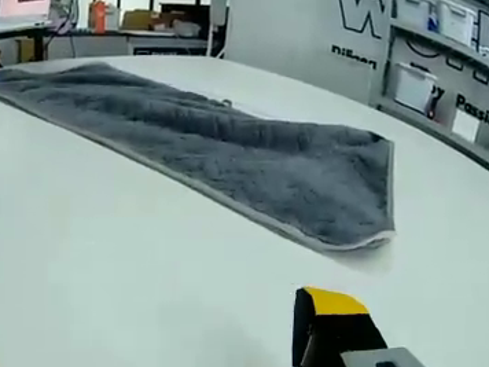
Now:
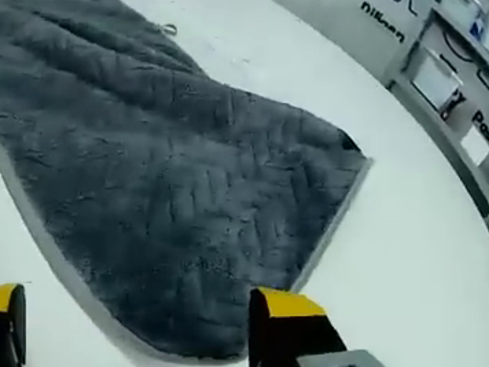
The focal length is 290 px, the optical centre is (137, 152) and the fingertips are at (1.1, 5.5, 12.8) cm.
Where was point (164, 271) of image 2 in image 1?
[331, 215]
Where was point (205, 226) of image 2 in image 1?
[331, 194]
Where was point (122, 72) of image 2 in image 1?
[237, 125]
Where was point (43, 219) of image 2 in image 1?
[253, 207]
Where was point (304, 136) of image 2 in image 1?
[350, 141]
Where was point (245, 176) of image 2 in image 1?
[331, 170]
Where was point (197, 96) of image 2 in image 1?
[285, 133]
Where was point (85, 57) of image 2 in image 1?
[207, 119]
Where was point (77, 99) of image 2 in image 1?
[214, 147]
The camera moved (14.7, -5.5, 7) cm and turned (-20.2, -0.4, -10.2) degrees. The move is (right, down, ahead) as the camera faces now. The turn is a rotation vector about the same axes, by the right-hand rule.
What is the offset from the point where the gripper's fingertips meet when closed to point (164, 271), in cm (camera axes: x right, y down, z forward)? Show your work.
Same point in image 1: (331, 215)
Lens distortion: too large to triangulate
Depth ≈ 14.8 cm
Right of the camera ≈ 1.5 cm
Down from the camera ≈ 6.5 cm
Offset = (right, down, depth) - fingertips = (1.5, 6.5, 14.8) - (1.1, 5.5, 12.8) = (0.4, 1.0, 2.0) cm
Between the fingers? no
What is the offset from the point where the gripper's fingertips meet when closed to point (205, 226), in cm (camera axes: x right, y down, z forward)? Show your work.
Same point in image 1: (331, 194)
Lens distortion: too large to triangulate
Depth ≈ 17.1 cm
Right of the camera ≈ 4.2 cm
Down from the camera ≈ 4.6 cm
Offset = (right, down, depth) - fingertips = (4.2, 4.6, 17.1) - (1.1, 5.5, 12.8) = (3.1, -0.9, 4.3) cm
Between the fingers? no
